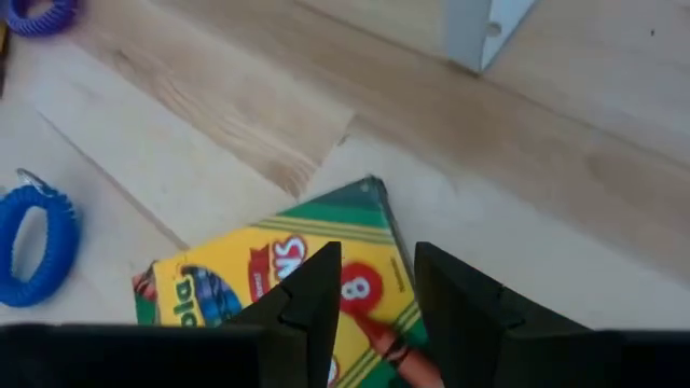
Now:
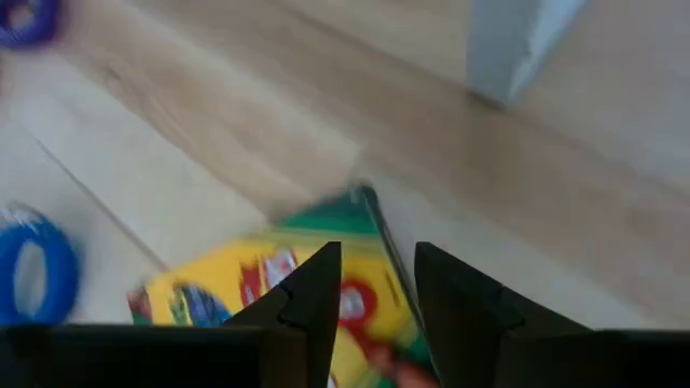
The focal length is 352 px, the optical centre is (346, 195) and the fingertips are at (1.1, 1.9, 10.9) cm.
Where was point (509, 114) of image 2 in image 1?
[484, 81]
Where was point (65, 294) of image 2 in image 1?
[63, 263]
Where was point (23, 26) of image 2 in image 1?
[39, 14]
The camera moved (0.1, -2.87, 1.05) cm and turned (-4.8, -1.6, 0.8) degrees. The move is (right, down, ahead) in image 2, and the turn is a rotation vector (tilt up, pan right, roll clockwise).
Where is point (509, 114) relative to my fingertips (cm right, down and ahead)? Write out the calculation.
Same point in image 1: (484, 81)
Lens distortion: small
Without the rotation = (484, 81) rotated by (4.8, 1.6, -0.8) degrees = (498, 44)
Parallax in y = 44 - 114 = -70 px
Pixels from centre = 44 - 195 = -151 px
Depth = (focal length · move down - pixels from centre · move ahead) / parallax = (352 · (-2.87) - (-151) · 1.05) / (-70) = (-1010.24 - (-158.55)) / (-70) = -851.69 / (-70) = 12.2 cm
Right of the camera = (x - centre x) · depth / focal length = (509 - 346) · 12.2 / 352 = 5.6 cm
Down from the camera = (y - centre y) · depth / focal length = (114 - 195) · 12.2 / 352 = -2.8 cm
Offset = (right, down, depth) - fingertips = (5.6, -2.8, 12.2) - (1.1, 1.9, 10.9) = (4.5, -4.7, 1.3) cm
If I closed now, would that point be between the fingertips? no
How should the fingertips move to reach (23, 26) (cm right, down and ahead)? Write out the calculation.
Same point in image 1: (39, 14)
Lens distortion: small
Without the rotation = (39, 14) rotated by (4.8, 1.6, -0.8) degrees = (39, -16)
Parallax in y = -16 - 26 = -42 px
Pixels from centre = -16 - 195 = -211 px
Depth = (focal length · move down - pixels from centre · move ahead) / parallax = (352 · (-2.87) - (-211) · 1.05) / (-42) = (-1010.24 - (-221.55)) / (-42) = -788.69 / (-42) = 18.8 cm
Right of the camera ≈ -17.4 cm
Down from the camera ≈ -9.1 cm
Offset = (right, down, depth) - fingertips = (-17.4, -9.1, 18.8) - (1.1, 1.9, 10.9) = (-18.5, -11.0, 7.9) cm
If I closed now, would that point be between the fingertips? no
